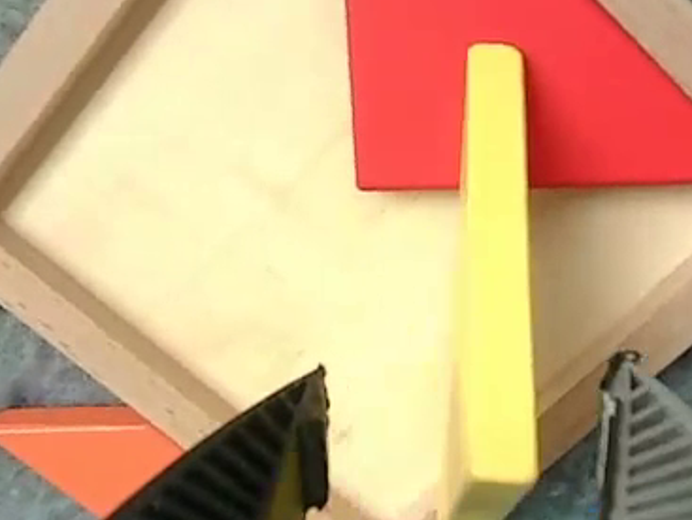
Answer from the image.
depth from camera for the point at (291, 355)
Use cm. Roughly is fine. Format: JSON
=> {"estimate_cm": 16}
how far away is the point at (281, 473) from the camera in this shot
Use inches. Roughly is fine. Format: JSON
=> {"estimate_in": 4}
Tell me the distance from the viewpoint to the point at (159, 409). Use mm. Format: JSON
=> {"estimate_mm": 162}
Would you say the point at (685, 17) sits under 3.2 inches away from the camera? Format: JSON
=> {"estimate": false}
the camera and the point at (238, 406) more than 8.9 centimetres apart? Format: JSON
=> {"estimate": true}
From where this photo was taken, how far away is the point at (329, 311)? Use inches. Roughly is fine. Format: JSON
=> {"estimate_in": 6}
